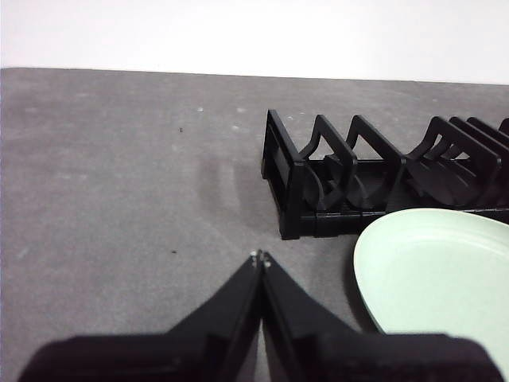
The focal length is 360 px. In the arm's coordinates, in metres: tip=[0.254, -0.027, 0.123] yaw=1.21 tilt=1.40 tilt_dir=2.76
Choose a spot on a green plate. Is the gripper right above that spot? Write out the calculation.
Green plate: pixel (441, 278)
Going straight down, the gripper lands: below the picture
Gap right in the picture ≈ 0.161 m
Gap up in the picture ≈ 0.123 m
Picture right, in the arm's axes = (cos(yaw), sin(yaw)) = (cos(1.21), sin(1.21)) = (0.353, 0.936)
Picture up, in the arm's axes = (-sin(yaw), cos(yaw)) = (-0.936, 0.353)
Move = gap right × picture right + gap up × picture up = 0.161 × (0.353, 0.936) + 0.123 × (-0.936, 0.353) = (-0.058, 0.194) m
Goal = tip + move = (0.254, -0.027) + (-0.058, 0.194) = (0.196, 0.167) m
Distance to move = √((-0.058)² + 0.194²) = 0.202 m
Lined up (within 0.02 m)? 0.202 ≥ 0.02, so no
